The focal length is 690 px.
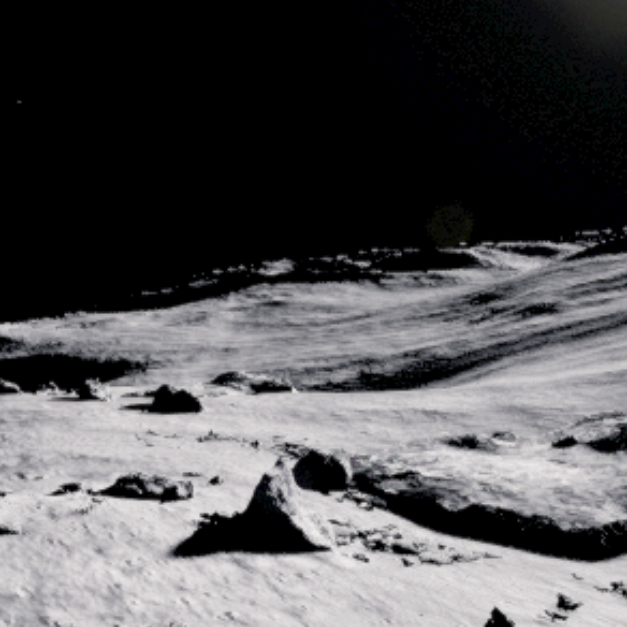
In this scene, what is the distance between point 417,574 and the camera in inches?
933

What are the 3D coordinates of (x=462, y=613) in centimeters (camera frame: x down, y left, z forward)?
(921, -460, 2019)

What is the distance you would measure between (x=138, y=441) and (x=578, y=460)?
99.6 ft

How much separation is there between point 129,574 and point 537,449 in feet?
113

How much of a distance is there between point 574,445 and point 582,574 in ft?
69.8

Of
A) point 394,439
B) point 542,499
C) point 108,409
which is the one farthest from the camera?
point 108,409

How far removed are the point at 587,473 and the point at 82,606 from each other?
3004cm

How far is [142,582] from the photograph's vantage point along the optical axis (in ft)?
65.9

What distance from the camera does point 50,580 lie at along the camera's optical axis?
19.6 m

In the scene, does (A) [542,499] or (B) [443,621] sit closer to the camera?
(B) [443,621]

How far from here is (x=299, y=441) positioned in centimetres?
5582

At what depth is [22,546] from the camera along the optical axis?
71.6ft

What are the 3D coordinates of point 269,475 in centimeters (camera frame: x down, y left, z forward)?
(622, 153, 2583)

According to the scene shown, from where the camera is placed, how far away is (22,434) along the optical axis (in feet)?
173

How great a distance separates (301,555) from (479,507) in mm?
12511

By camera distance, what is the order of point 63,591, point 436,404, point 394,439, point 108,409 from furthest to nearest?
point 436,404 > point 108,409 > point 394,439 > point 63,591

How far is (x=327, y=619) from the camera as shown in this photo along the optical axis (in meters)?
18.7

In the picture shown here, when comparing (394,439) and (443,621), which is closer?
(443,621)

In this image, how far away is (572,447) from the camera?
45791 mm

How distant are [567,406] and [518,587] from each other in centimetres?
4913

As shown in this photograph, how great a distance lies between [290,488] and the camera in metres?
26.5

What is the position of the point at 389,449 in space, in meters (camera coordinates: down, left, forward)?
(10.80, -6.10, 52.33)

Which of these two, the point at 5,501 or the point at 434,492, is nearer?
the point at 5,501
